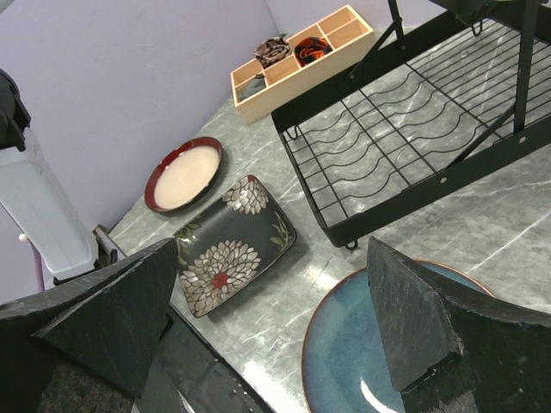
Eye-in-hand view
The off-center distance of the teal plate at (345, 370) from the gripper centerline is 2.9 in to the right.
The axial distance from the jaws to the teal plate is 0.6 in.
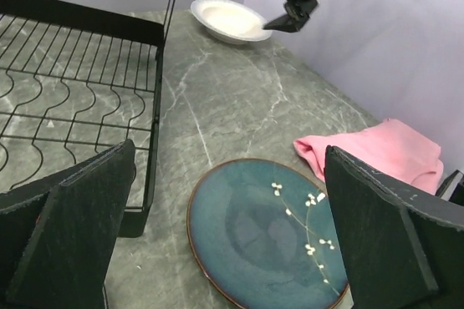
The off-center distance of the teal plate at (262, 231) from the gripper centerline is 1.2 in to the right.
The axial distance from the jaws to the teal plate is 2.6 in.
